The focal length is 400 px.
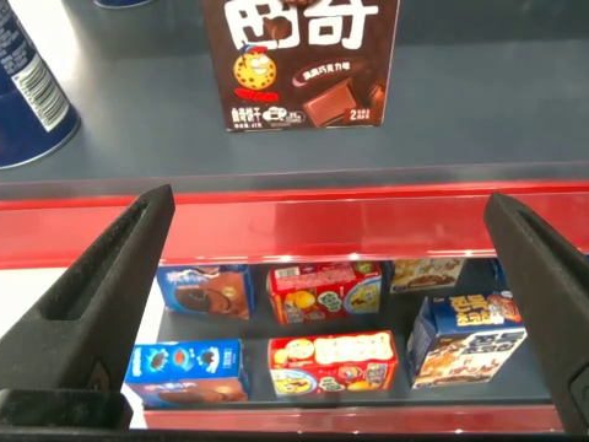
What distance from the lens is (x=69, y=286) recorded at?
8.4 cm

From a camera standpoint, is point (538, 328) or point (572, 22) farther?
point (572, 22)

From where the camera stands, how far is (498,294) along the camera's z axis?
16.78 inches

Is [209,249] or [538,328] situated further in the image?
[209,249]

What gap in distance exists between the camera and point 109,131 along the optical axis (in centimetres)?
24.3

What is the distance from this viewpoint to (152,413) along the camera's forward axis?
50.3 centimetres

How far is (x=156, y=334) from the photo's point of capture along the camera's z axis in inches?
22.62

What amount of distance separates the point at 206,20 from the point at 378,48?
0.272ft

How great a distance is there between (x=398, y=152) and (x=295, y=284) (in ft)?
1.101

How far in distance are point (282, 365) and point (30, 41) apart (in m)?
0.384

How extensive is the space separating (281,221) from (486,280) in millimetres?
484

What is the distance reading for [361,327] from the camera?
1.826 ft

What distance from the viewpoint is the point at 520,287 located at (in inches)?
4.11

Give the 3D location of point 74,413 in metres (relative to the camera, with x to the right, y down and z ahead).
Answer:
(-0.035, 0.031, 0.063)

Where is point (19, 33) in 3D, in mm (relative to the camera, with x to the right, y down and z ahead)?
(-139, -94, 202)

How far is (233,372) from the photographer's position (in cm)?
45.6

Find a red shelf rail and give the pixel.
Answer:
(297, 221)

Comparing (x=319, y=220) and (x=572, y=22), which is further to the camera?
(x=572, y=22)
